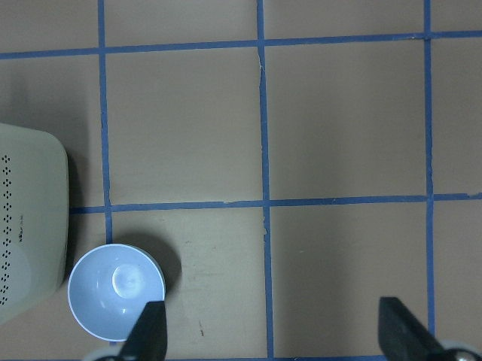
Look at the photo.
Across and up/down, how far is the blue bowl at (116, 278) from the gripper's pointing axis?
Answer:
You'd move 21.0 centimeters left and 13.3 centimeters down.
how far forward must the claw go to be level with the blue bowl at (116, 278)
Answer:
About 36.2 centimeters along the axis.
